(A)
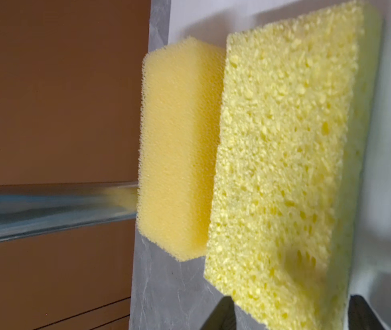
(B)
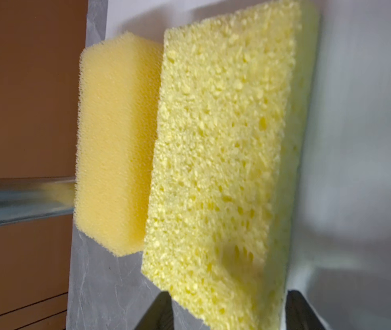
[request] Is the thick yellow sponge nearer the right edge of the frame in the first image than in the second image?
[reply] Yes.
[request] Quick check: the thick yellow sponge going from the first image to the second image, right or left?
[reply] Left.
